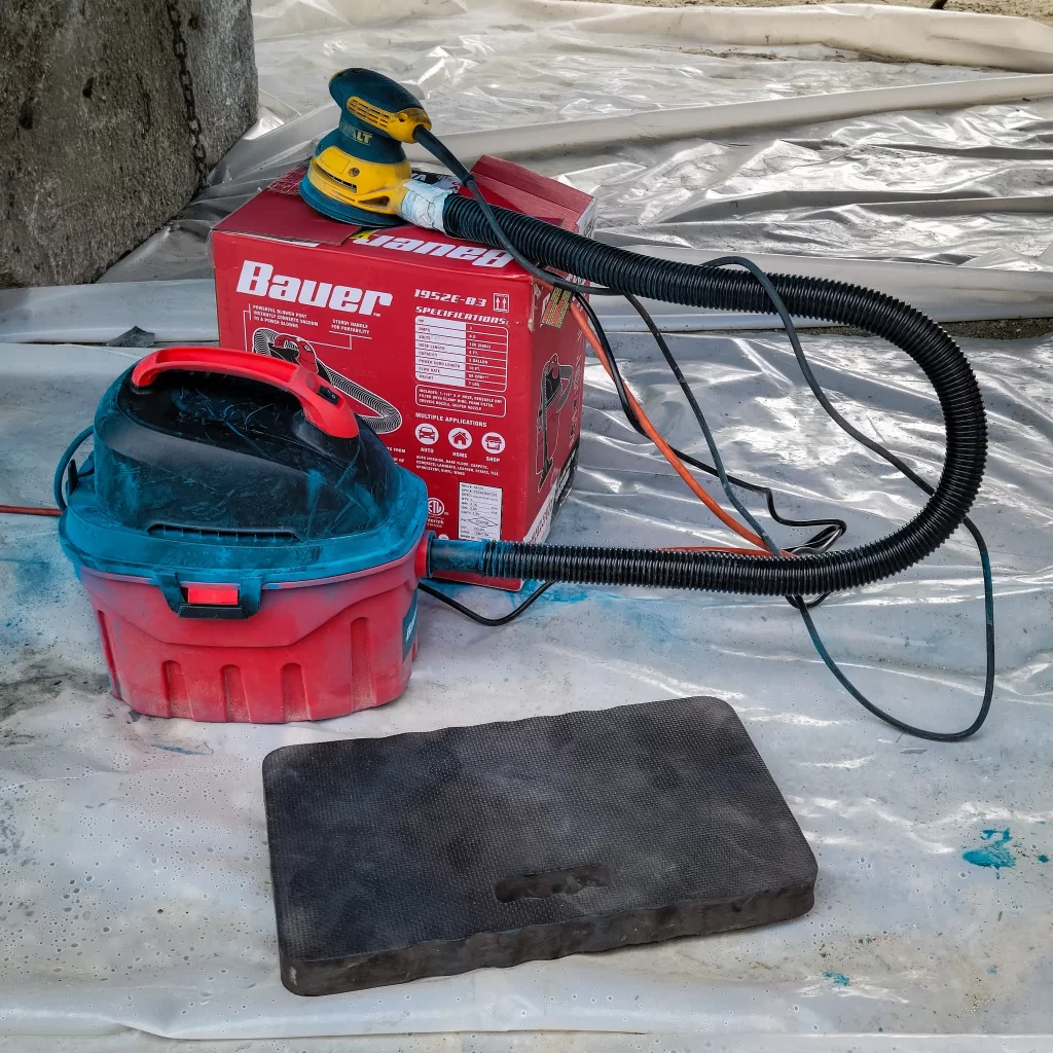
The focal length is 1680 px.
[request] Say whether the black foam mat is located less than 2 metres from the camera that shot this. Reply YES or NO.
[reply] YES.
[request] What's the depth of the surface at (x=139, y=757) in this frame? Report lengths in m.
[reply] 1.54 metres.
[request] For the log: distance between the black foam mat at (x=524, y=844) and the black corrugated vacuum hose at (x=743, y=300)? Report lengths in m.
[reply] 0.52 metres.
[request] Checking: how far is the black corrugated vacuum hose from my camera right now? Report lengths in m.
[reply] 1.52 metres.
